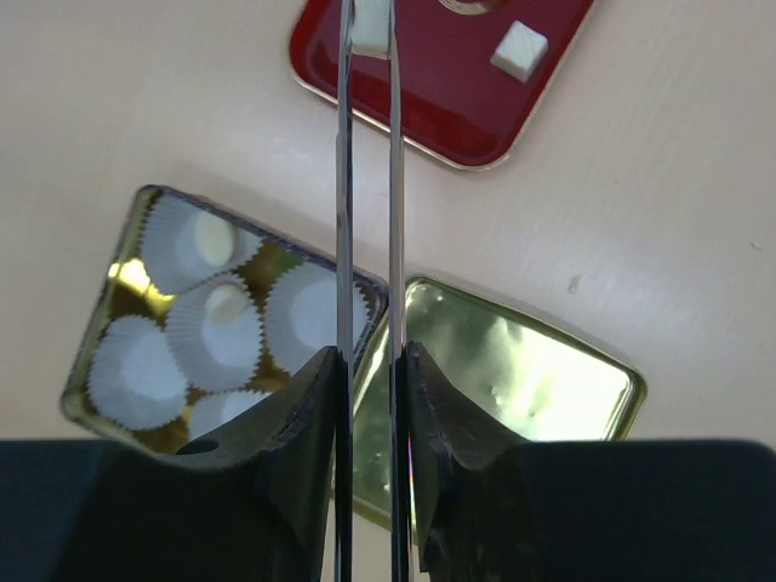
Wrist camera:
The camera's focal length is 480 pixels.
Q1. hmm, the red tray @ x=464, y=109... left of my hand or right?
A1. right

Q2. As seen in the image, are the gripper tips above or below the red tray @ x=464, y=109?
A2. below

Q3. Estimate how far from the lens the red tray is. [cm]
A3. 32.0 cm

